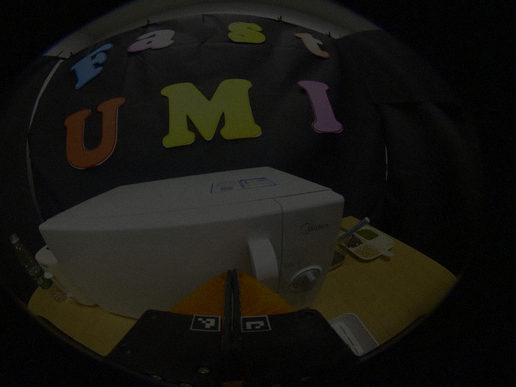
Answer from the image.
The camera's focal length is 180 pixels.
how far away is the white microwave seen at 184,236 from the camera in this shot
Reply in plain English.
Roughly 12.3 centimeters.
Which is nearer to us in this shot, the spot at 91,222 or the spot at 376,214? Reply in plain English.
The spot at 91,222, it seems.
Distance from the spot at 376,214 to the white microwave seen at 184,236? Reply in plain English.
About 87.0 centimeters apart.
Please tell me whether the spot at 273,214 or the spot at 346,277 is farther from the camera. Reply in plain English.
That's the spot at 346,277.
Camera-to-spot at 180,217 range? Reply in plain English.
I'd say 12.7 centimeters.
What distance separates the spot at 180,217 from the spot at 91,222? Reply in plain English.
Looks like 10.6 centimeters.
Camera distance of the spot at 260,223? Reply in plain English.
Around 13.6 centimeters.
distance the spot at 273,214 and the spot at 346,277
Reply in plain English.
Estimated: 30.2 centimeters.
